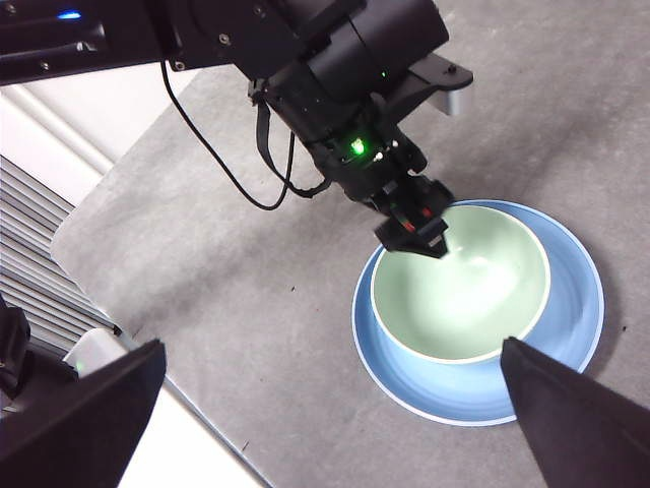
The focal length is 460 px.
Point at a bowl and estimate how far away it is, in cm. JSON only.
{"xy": [463, 280], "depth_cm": 40.6}
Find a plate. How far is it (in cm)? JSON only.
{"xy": [573, 336], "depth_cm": 34.5}
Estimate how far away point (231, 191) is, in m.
0.61
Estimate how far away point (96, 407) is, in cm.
9.3
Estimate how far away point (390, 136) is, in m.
0.29
